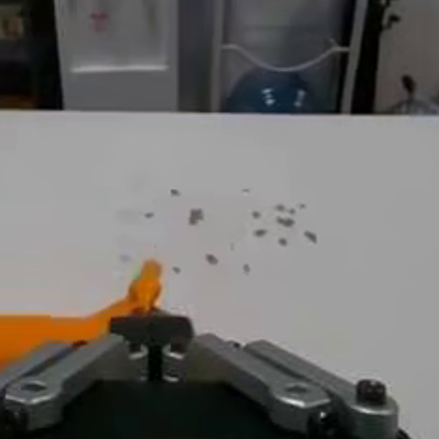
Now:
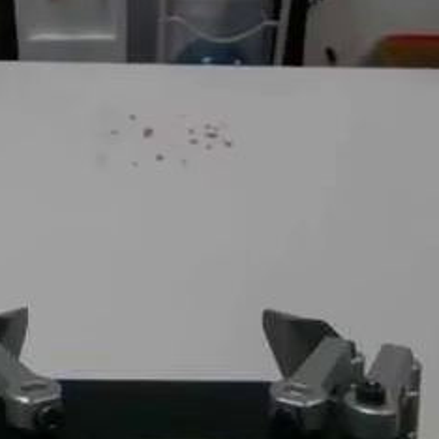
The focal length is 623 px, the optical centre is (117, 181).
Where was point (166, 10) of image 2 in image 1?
[221, 37]
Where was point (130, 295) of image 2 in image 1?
out of view
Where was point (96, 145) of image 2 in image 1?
[123, 236]
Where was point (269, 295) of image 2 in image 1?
out of view
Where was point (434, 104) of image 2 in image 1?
out of view
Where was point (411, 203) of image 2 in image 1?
out of view
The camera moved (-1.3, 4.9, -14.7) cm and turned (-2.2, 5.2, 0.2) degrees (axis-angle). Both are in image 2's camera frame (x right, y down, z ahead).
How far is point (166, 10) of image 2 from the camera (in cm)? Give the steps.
In image 1: (221, 37)
Lens distortion: small
Corrected for the turn = (221, 37) rotated by (2.2, -5.2, -0.2) degrees = (164, 13)
Parallax in y = 13 - 10 = 3 px, too small to triangulate
Depth: about 186.2 cm
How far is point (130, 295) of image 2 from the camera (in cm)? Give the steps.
In image 1: out of view, so can't triangulate
Depth: about 37.2 cm
